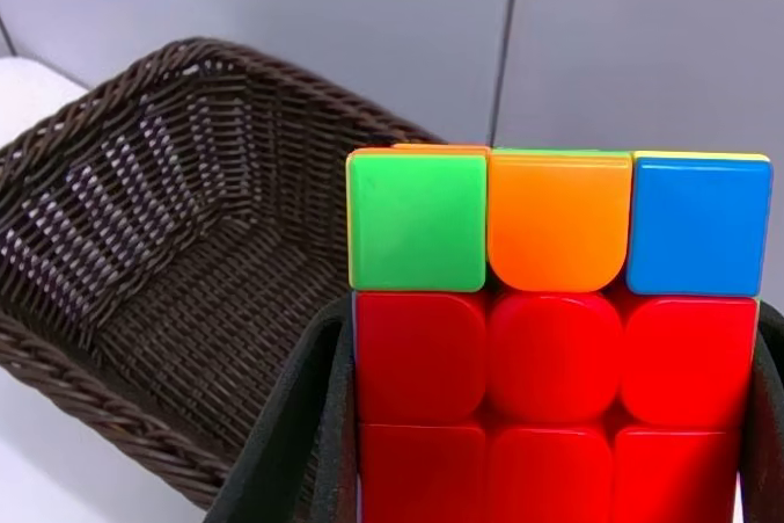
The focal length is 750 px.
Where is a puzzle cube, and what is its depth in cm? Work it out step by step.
Position in the image: (554, 361)
Opposite edges: (355, 339), (751, 349)
Apparent size = √((751 - 355)² + (349 - 339)²) = 396 px
Physical size ≈ 6.0 cm
Distance from the camera = focal length · physical size / apparent size = 750 · 6.0 / 396 = 11.4 cm
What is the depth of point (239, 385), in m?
0.380
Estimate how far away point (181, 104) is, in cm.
38.9
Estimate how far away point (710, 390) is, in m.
0.115
